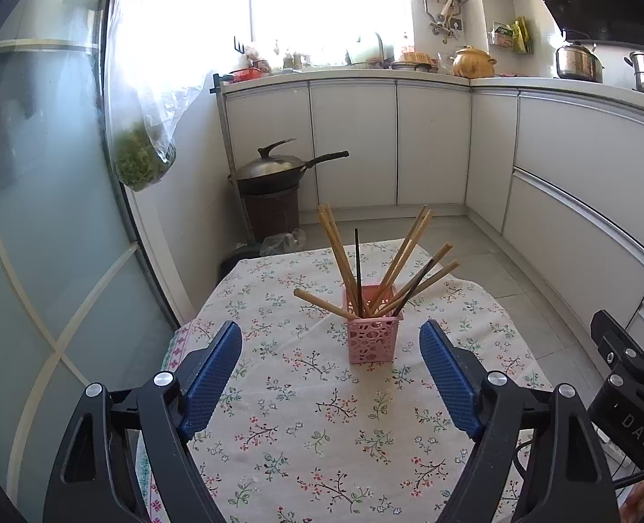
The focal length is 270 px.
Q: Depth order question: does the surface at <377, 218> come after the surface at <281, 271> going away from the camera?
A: yes
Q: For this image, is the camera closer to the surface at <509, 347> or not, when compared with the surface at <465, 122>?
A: yes
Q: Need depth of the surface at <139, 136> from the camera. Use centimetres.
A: approximately 26.1 cm
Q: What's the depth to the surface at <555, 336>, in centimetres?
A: approximately 61.7 cm
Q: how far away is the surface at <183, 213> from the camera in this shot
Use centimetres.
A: approximately 76.5 cm
